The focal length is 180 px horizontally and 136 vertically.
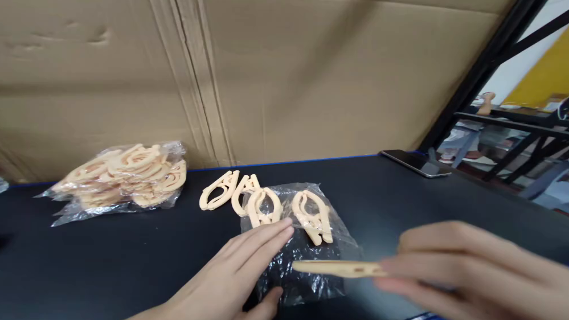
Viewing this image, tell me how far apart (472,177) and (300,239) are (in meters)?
0.51

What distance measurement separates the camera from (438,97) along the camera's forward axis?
0.48 meters

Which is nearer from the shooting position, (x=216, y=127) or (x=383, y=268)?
(x=383, y=268)

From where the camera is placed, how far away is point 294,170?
2.231 feet

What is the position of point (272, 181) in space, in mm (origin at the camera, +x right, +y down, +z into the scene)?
(-47, 104, 677)

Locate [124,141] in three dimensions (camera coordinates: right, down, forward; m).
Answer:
(-0.344, -0.052, 0.376)

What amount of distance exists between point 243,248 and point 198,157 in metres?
0.33

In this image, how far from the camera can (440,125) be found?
1.783 feet

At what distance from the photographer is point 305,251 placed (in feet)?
0.86

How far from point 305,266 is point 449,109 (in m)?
0.64

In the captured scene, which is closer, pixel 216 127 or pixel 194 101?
pixel 194 101

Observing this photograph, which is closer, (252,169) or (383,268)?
(383,268)

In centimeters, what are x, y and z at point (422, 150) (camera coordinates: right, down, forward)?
(45.6, -4.3, 61.0)

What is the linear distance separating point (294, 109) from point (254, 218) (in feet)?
1.01

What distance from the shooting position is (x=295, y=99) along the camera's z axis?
391 millimetres

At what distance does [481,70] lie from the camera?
0.42m

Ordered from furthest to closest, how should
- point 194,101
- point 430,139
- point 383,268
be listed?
1. point 430,139
2. point 194,101
3. point 383,268

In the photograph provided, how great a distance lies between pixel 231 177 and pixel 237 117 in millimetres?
176

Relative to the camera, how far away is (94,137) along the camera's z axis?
0.36 meters

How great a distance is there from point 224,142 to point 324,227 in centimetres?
31.1

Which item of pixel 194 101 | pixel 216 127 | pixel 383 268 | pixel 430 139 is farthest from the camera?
pixel 430 139

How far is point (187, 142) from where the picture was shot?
0.41 meters

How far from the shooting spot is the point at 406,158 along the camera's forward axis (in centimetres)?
59.8
